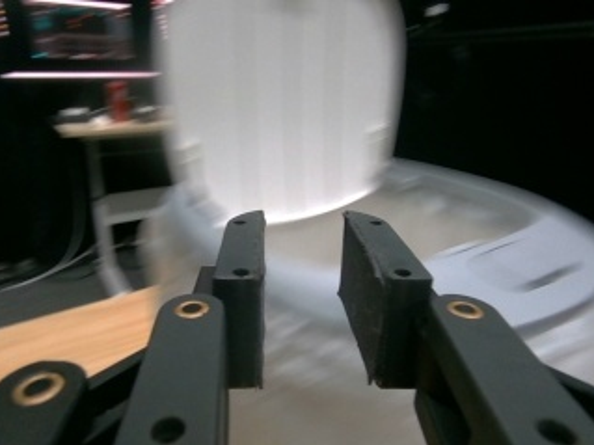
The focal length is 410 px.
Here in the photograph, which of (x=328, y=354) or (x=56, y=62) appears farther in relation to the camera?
(x=56, y=62)

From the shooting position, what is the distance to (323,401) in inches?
4.86

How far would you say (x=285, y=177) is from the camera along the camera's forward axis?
10.19 inches

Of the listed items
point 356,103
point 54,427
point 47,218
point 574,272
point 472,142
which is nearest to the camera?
point 54,427

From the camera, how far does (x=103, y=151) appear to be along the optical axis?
5.879 feet

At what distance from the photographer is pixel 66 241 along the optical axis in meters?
1.91

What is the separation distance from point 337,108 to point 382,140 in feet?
0.16

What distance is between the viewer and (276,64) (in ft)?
0.77

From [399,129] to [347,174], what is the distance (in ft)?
5.21

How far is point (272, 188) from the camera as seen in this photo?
0.837 ft

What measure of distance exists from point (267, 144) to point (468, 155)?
4.772 ft

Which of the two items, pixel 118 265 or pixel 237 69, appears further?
pixel 118 265

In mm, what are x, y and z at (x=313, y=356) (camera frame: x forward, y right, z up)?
(122, 5, -40)

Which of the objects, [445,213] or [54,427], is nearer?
[54,427]

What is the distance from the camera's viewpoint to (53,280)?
5.863 feet

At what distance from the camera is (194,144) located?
0.711 feet

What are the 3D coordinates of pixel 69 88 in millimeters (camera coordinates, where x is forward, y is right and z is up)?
(1720, -1012, 598)

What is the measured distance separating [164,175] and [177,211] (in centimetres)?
191.7

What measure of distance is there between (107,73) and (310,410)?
6.110 ft

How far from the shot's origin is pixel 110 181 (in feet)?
6.10

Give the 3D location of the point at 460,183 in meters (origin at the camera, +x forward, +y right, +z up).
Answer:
(0.272, 0.106, 0.025)

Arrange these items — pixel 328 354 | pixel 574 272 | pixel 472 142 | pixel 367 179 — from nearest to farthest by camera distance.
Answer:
pixel 328 354, pixel 574 272, pixel 367 179, pixel 472 142

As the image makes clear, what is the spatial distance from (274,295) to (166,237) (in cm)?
8.3
